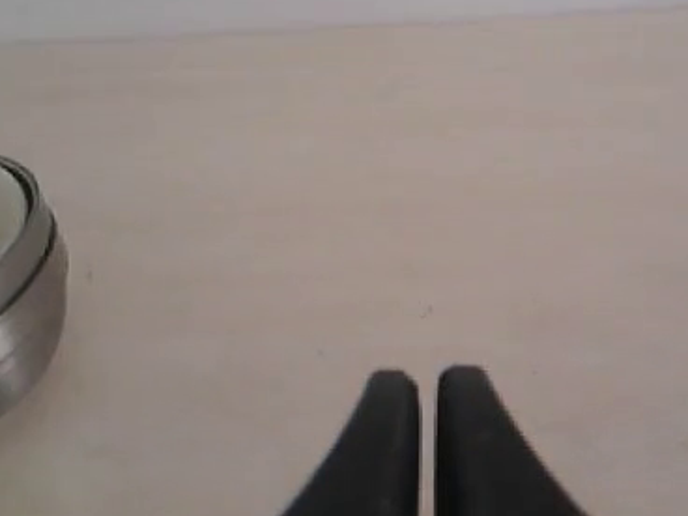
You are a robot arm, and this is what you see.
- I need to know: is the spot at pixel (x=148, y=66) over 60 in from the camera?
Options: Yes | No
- No
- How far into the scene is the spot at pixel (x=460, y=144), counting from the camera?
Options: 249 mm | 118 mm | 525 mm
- 525 mm
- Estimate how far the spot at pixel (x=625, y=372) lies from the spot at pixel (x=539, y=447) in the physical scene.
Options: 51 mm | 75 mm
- 51 mm
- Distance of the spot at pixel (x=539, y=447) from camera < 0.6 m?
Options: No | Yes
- Yes
